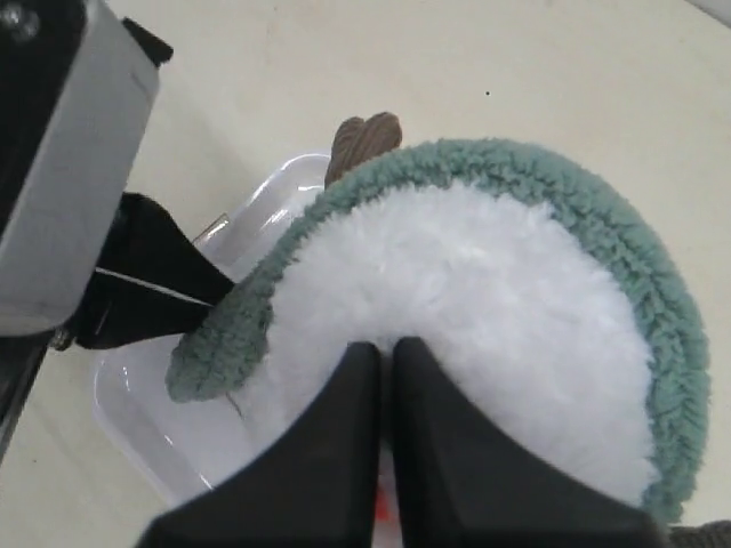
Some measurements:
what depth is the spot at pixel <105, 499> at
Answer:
Approximately 11.8 in
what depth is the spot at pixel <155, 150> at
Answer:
Approximately 13.4 in
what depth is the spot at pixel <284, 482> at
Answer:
Approximately 2.5 in
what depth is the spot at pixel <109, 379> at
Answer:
Approximately 12.3 in
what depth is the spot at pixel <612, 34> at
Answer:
Approximately 12.6 in
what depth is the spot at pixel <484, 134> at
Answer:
Approximately 12.5 in
